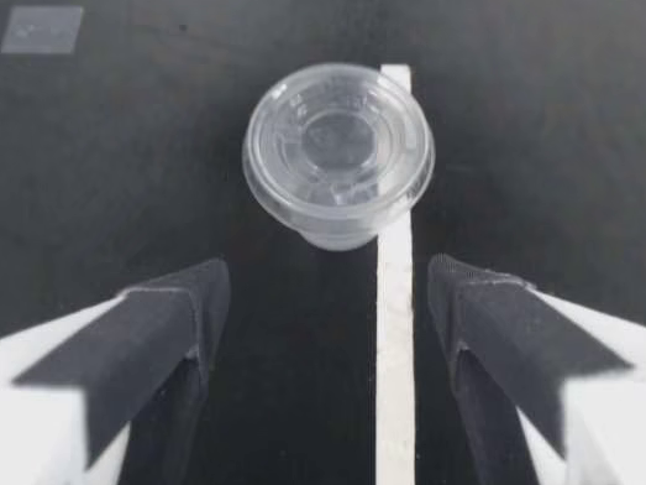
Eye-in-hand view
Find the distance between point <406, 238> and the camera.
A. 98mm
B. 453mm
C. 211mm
C
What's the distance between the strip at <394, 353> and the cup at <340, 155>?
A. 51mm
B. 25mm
A
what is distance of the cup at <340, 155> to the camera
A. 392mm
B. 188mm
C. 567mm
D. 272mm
B
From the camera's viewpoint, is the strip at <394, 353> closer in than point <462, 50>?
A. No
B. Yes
B
